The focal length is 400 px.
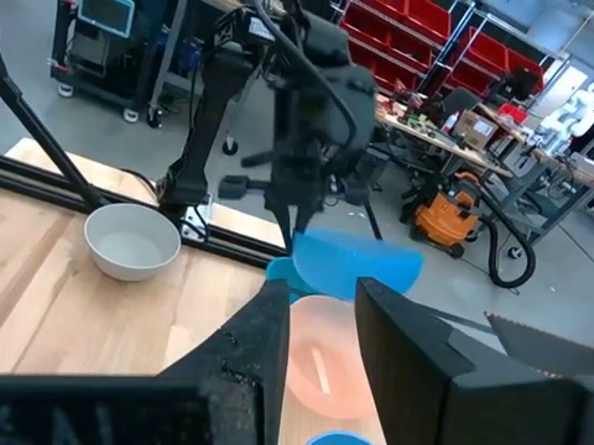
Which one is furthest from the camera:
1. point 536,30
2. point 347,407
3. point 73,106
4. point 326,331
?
point 536,30

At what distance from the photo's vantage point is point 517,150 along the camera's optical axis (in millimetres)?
3486

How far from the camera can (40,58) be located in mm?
3007

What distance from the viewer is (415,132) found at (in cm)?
319.9

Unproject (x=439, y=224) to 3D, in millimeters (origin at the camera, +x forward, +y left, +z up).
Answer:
(3321, -1164, -15)

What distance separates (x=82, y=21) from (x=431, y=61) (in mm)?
3345

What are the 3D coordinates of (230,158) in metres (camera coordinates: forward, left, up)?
(3.154, 0.528, 0.504)

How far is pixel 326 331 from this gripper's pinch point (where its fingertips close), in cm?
54.0

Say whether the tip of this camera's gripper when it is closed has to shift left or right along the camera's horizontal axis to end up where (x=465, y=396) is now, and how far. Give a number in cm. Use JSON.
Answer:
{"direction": "right", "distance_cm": 1.7}

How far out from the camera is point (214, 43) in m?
0.604

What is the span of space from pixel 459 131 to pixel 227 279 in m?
3.263

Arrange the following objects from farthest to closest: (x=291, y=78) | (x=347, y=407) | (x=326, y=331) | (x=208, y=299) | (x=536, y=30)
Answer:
(x=536, y=30) > (x=208, y=299) > (x=326, y=331) > (x=347, y=407) > (x=291, y=78)

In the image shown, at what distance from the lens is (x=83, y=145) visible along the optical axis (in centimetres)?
241.4

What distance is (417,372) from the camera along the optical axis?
6.8cm

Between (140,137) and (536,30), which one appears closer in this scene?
(140,137)

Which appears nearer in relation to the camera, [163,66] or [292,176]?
[292,176]

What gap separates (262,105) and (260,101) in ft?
0.201

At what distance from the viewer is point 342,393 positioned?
0.550 meters

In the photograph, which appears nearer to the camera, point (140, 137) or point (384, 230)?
point (140, 137)

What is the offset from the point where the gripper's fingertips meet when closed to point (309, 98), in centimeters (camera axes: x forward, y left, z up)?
(30.5, -0.7, 14.8)

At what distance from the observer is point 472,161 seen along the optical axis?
10.999ft

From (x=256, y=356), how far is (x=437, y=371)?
28 mm

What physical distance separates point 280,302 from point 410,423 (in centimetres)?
3.4

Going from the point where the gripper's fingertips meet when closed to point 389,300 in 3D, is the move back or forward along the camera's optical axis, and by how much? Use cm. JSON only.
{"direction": "back", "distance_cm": 2.1}

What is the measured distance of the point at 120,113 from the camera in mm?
2915

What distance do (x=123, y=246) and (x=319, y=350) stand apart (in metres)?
0.433

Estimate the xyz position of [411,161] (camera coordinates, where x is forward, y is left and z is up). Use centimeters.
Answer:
(351.5, -98.7, 53.1)
